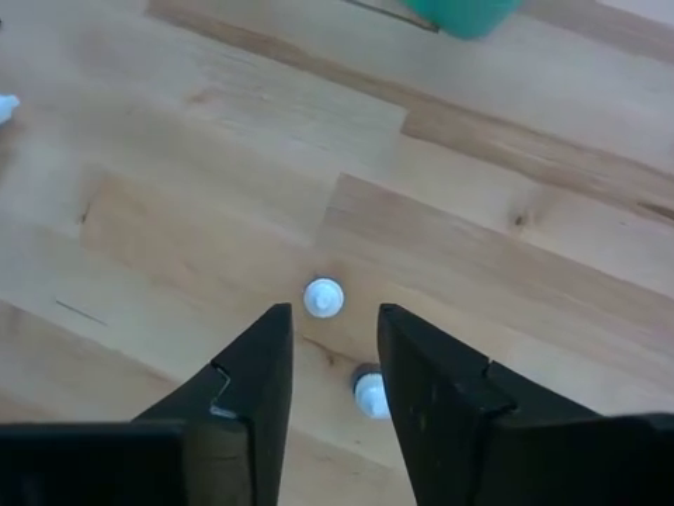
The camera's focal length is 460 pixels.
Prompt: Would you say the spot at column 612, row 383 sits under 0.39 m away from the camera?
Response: yes

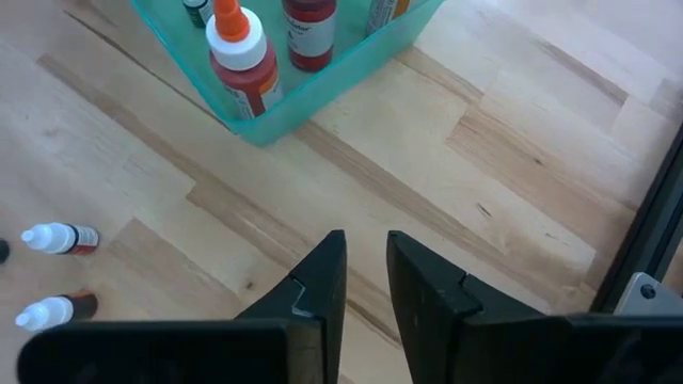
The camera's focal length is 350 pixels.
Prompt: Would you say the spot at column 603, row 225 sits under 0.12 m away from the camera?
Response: no

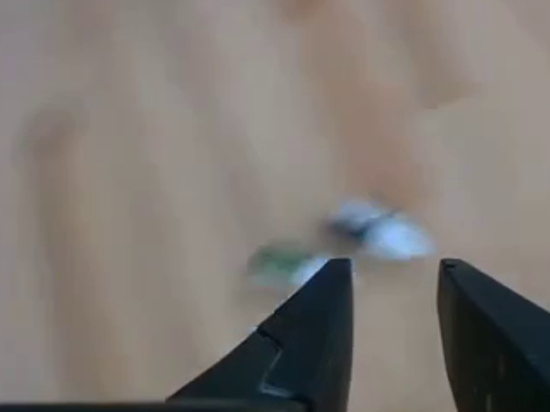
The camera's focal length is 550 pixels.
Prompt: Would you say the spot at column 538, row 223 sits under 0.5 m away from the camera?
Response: yes

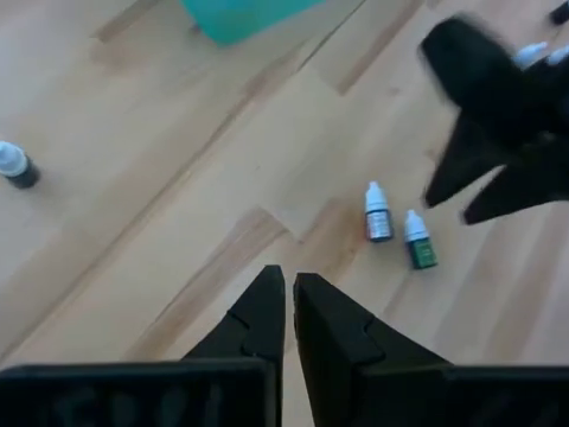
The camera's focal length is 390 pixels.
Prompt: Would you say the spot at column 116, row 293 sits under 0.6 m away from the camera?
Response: yes

